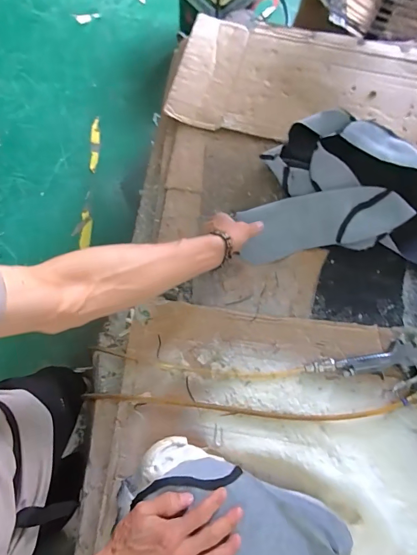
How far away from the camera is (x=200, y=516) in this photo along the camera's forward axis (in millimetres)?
430

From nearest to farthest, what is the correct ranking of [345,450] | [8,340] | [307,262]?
[345,450], [307,262], [8,340]

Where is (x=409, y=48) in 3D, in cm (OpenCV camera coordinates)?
(41.2, -46.9, 78.9)

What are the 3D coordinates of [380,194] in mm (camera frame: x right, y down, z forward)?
(304, -146, 663)

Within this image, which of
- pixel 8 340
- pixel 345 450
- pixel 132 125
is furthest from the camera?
pixel 132 125

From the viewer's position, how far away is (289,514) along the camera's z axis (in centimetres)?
49.9

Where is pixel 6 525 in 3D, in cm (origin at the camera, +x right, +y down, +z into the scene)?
(-21.9, 27.0, 37.2)

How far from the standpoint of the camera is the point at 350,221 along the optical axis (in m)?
0.667

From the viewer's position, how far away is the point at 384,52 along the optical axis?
0.793 m

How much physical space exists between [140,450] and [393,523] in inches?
16.83

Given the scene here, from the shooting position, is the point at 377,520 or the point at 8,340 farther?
the point at 8,340

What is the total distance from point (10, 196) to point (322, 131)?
135.0cm

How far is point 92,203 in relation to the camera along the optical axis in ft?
5.127

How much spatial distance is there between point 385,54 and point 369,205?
1.187 ft

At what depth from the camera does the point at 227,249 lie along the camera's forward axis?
0.547 metres

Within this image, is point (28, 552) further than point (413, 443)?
No

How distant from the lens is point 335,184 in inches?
26.67

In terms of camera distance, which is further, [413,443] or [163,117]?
[163,117]

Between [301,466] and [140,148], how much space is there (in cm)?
136.9

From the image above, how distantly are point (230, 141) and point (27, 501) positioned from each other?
0.692m

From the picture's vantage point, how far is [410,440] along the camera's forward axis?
2.050ft

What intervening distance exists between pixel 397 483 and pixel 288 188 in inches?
21.63

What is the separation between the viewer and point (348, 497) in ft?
1.905
